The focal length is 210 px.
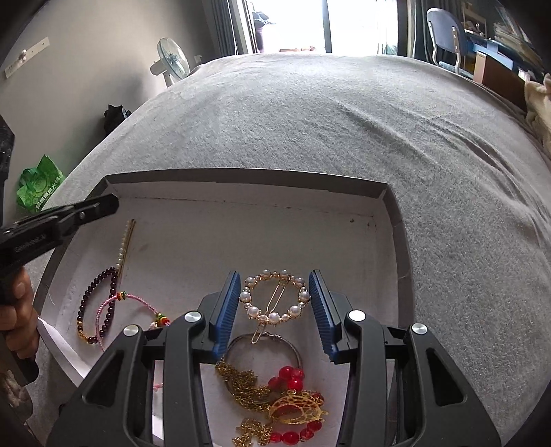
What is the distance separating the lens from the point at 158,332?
70 millimetres

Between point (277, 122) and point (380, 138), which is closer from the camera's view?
point (380, 138)

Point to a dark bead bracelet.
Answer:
(85, 296)

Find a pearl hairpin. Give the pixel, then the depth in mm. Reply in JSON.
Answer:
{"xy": [121, 251], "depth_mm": 161}

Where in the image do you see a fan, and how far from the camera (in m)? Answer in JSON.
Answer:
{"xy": [170, 58], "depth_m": 1.041}

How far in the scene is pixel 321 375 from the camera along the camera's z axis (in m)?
0.095

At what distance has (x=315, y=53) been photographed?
1.865 ft

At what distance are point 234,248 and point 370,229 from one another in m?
0.101

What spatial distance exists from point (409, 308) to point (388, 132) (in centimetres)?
22.6

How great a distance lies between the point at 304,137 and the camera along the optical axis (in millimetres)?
233

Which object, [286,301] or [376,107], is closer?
[286,301]

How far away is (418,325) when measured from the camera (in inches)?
2.51

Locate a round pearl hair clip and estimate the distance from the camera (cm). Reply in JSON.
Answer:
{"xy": [254, 311], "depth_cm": 11.0}

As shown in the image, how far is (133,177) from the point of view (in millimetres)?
180

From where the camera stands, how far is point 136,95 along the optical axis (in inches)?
44.36

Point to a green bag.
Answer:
[38, 185]

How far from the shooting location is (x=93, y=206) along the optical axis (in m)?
0.122

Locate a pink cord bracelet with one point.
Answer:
[138, 297]

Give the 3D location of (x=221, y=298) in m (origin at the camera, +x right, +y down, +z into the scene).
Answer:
(-0.024, 0.034, 0.092)

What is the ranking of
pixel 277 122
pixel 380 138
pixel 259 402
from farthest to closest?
pixel 277 122, pixel 380 138, pixel 259 402

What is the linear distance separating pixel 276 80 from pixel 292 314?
459 millimetres

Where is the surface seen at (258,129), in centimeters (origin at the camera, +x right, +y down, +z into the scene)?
(-1.8, -12.4, 25.4)

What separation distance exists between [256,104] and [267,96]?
3.9 cm
